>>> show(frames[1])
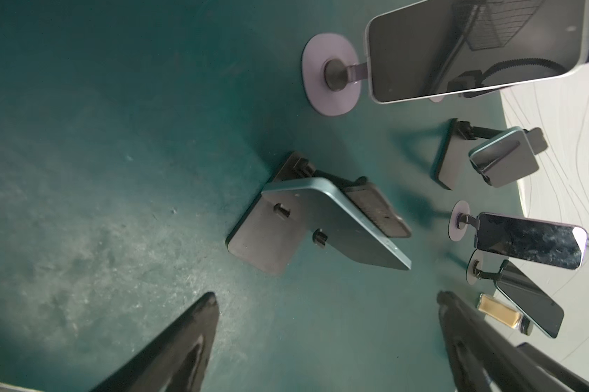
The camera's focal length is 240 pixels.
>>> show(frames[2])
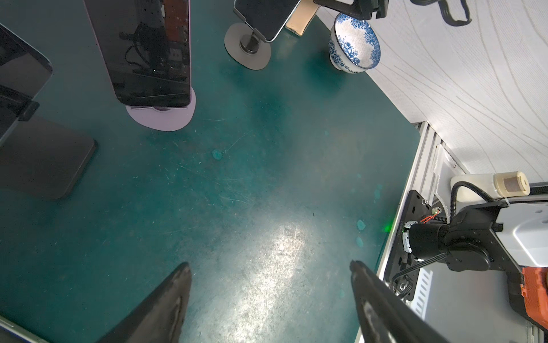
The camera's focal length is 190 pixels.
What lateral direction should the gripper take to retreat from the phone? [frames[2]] right
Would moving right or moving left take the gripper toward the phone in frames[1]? right
